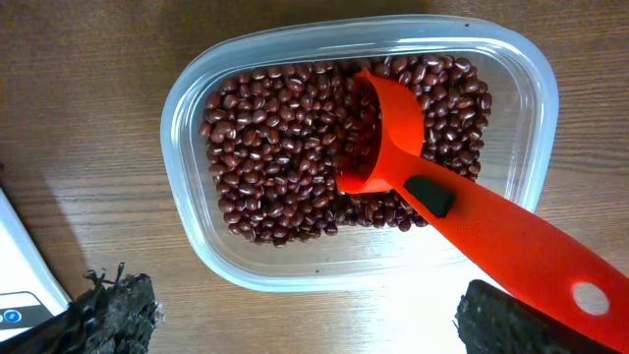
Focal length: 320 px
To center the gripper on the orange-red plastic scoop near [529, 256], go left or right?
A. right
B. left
A. right
